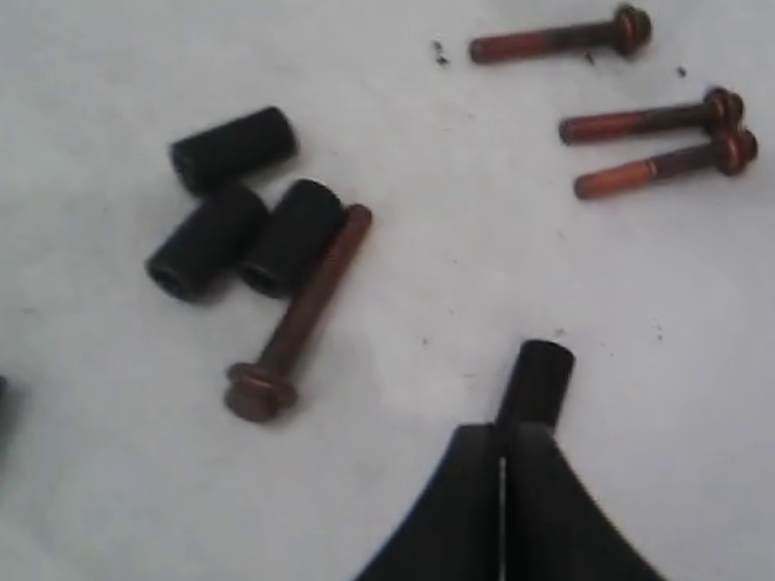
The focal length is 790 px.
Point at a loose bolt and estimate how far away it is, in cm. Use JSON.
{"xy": [299, 310], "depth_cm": 23.2}
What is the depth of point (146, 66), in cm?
26.6
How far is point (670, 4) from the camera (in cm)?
35.8
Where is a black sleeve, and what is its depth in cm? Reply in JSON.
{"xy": [538, 383], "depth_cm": 24.0}
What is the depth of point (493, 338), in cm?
25.8
